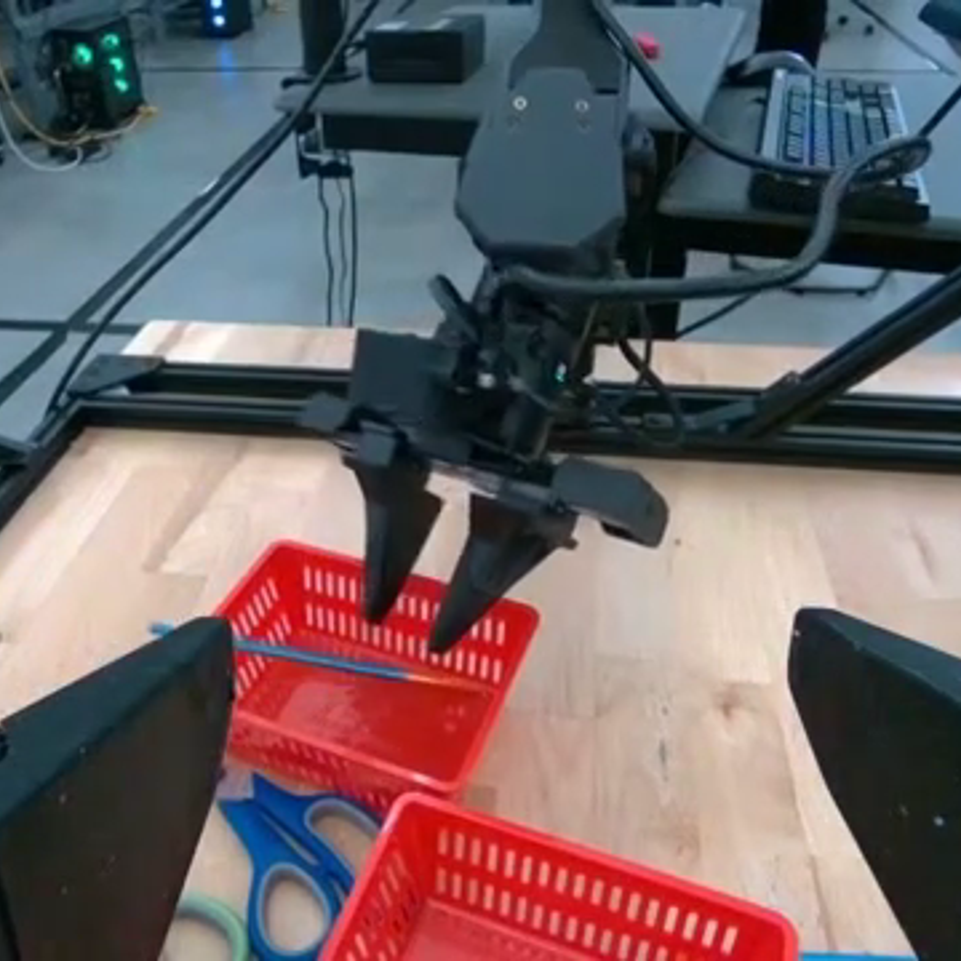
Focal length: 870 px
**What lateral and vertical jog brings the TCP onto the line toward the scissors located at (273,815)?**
Left: 8.2 centimeters and down: 22.4 centimeters.

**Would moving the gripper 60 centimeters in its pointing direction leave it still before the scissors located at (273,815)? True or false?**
False.

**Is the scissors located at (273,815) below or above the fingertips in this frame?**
Below.

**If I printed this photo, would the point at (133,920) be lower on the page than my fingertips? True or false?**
True.

